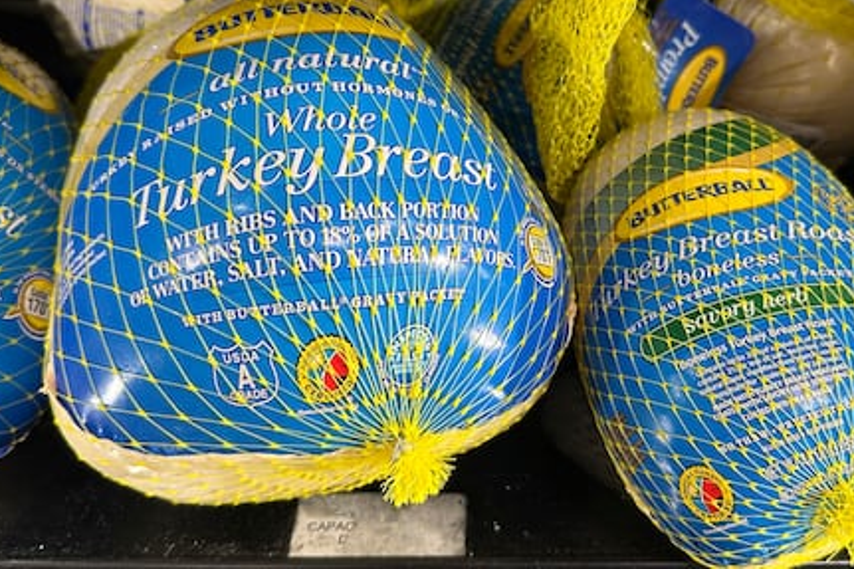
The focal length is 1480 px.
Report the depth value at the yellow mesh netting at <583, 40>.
71.4 cm
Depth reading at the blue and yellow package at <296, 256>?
60.1 cm
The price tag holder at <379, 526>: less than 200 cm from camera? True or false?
true
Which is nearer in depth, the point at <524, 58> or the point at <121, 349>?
the point at <121, 349>
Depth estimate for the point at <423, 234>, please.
61.2 cm
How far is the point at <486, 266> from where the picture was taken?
62.3 cm
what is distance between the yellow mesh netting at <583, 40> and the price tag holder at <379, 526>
24.7 cm
